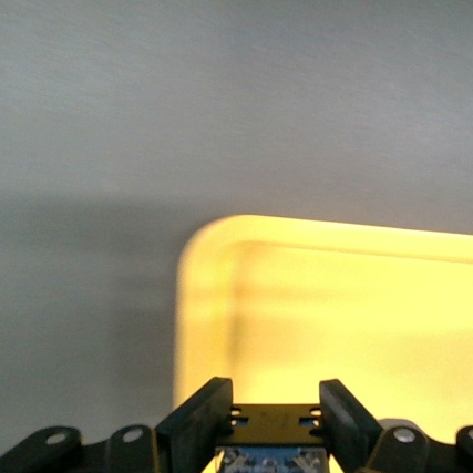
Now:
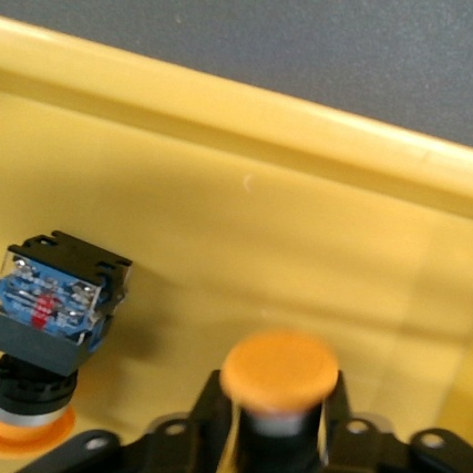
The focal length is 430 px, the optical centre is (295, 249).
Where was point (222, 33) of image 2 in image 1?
[387, 192]
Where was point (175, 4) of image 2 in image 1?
[360, 181]
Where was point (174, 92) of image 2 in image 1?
[386, 240]
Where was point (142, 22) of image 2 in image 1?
[341, 194]
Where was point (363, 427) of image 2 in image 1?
on the gripper
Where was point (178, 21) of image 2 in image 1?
[362, 190]
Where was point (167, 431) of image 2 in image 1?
on the gripper
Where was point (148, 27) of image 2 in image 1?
[345, 195]
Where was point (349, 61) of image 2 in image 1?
[461, 195]
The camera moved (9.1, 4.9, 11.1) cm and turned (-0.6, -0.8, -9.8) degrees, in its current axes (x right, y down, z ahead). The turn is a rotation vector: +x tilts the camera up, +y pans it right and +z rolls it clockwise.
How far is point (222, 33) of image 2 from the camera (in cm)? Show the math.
Match in image 1: (387, 192)
Lens distortion: small
Without the rotation = (387, 192) rotated by (0.6, 0.8, 9.8) degrees = (402, 204)
Shift in x = 402 - 222 = 180 px
Pixels from centre = 402 - 295 = 107 px
Depth = (focal length · move right - pixels from centre · move ahead) / shift = (430 · 9.1 - 107 · 11.1) / 180 = (3913 - 1187.7) / 180 = 2725.3 / 180 = 15.1 cm
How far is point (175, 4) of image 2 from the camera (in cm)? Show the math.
Match in image 1: (360, 181)
Lens distortion: small
Without the rotation = (360, 181) rotated by (0.6, 0.8, 9.8) degrees = (377, 189)
Shift in x = 377 - 175 = 202 px
Pixels from centre = 377 - 295 = 82 px
Depth = (focal length · move right - pixels from centre · move ahead) / shift = (430 · 9.1 - 82 · 11.1) / 202 = (3913 - 910.2) / 202 = 3002.8 / 202 = 14.9 cm
